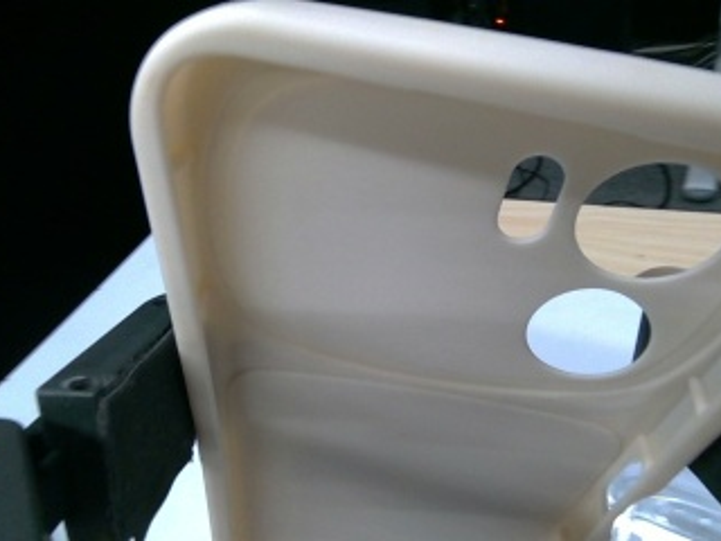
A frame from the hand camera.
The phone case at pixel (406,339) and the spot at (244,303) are 25 mm apart.
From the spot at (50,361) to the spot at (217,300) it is 529 mm.
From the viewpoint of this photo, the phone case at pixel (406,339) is 75 mm away.
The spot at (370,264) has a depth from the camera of 69 mm.
